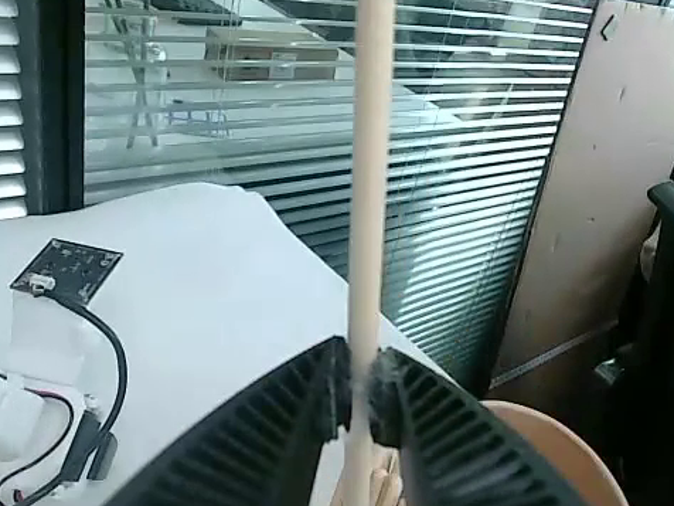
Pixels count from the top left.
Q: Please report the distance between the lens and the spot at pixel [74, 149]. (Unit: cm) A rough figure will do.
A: 63 centimetres.
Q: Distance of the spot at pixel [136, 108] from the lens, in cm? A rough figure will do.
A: I'd estimate 69 centimetres.
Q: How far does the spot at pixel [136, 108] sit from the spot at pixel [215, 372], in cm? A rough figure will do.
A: It's about 34 centimetres.
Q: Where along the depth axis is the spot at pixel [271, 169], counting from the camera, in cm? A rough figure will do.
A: The spot at pixel [271, 169] sits about 83 centimetres away.
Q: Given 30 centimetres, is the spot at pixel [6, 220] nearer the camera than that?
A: no
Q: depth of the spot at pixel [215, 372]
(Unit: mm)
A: It's 475 millimetres away.
